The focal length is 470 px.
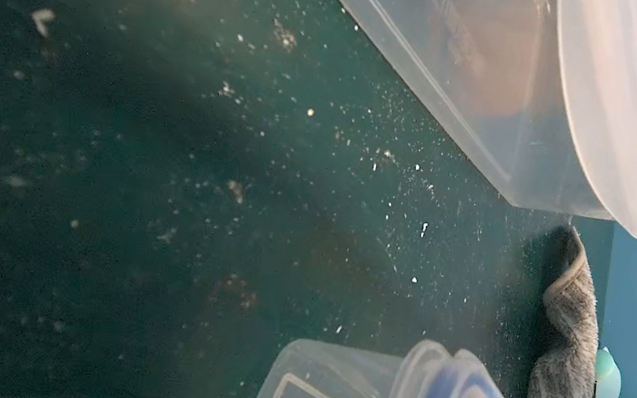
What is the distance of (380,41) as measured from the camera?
14.8cm

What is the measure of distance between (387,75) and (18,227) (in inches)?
4.21

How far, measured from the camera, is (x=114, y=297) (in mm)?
100

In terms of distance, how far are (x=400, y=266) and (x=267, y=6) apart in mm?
96

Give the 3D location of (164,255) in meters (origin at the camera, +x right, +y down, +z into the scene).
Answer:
(-0.029, 0.011, 0.106)

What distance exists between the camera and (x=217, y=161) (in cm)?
11.3

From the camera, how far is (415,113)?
0.172 metres

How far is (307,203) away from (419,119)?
64 millimetres

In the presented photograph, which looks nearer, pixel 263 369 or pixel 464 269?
pixel 263 369

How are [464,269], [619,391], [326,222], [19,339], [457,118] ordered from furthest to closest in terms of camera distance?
[619,391], [464,269], [457,118], [326,222], [19,339]

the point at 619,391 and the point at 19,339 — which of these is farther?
the point at 619,391

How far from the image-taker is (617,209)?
17.1 cm

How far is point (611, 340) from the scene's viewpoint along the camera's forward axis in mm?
575

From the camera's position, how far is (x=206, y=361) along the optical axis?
0.116 m

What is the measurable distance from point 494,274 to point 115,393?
7.85 inches

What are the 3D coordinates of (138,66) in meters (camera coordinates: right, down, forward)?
(-0.032, -0.023, 0.098)

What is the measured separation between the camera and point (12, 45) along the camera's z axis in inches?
3.34

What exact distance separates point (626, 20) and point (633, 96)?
0.029m

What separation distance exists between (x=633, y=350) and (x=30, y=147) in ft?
2.272

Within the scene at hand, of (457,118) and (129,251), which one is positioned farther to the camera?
(457,118)

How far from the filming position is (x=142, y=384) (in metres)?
0.105

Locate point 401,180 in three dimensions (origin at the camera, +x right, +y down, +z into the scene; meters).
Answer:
(0.031, -0.006, 0.168)

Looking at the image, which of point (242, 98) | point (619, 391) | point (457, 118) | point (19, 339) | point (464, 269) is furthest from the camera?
point (619, 391)
